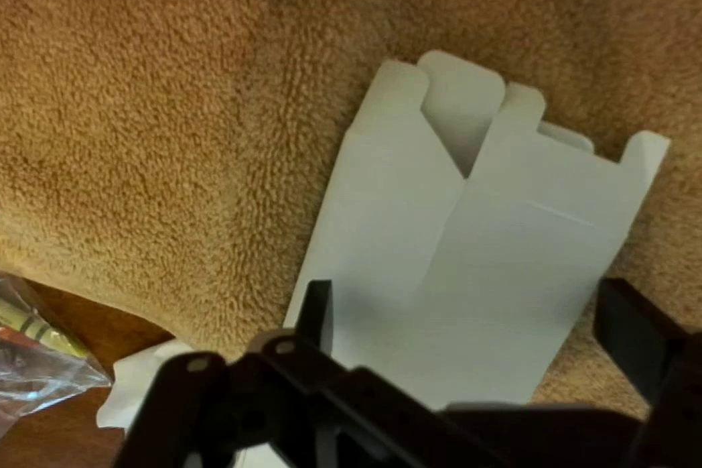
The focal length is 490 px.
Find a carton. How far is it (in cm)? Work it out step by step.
Pixel: (479, 254)
Edges: (332, 171), (593, 293)
Size in pixels = √((593 − 332)² + (293 − 171)²) = 288 px
True size ≈ 8.9 cm
Depth = focal length × true size / size in pixels = 490 × 8.9 / 288 = 15.1 cm
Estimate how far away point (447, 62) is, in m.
0.14
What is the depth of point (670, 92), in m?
0.14
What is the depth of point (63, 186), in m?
0.18
